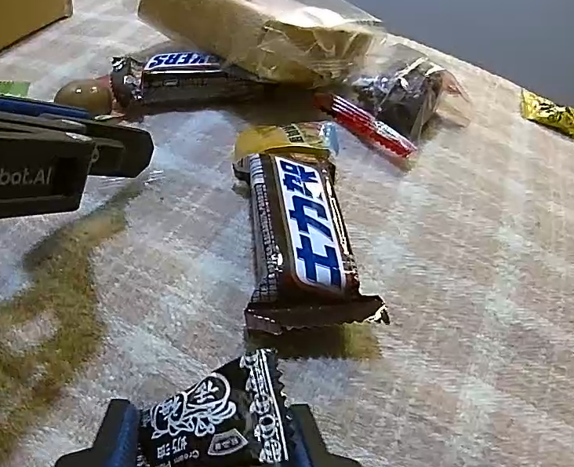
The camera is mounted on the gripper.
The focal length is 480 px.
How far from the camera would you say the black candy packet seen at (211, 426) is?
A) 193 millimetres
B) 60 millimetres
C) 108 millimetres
C) 108 millimetres
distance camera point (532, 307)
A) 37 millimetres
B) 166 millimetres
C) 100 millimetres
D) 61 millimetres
B) 166 millimetres
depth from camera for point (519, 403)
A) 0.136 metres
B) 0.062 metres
A) 0.136 metres
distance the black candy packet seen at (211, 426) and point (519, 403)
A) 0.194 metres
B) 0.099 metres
B) 0.099 metres
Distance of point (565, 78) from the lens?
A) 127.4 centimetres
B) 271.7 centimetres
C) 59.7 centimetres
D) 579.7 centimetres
C) 59.7 centimetres
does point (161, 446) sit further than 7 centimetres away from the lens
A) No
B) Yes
B) Yes
